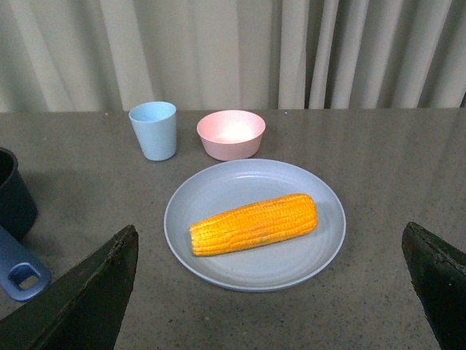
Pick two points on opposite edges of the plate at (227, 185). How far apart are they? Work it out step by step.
Actual size ≈ 21.9 cm
Opposite edges: (164, 225), (345, 225)
Size in pixels = 345 − 164 = 181 px
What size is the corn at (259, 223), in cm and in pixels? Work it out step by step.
Actual size ≈ 14.9 cm
Opposite edges: (191, 240), (316, 210)
Size in pixels = √((316 − 191)² + (240 − 210)²) = 129 px
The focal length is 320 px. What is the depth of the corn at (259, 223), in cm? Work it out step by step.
Depth = focal length × actual size / size in pixels = 320 × 14.9 / 129 = 37.0 cm
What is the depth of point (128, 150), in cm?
58.3
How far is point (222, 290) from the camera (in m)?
0.34
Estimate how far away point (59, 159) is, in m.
0.56
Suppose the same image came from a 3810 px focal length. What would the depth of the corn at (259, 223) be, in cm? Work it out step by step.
Depth = focal length × actual size / size in pixels = 3810 × 14.9 / 129 = 440.1 cm
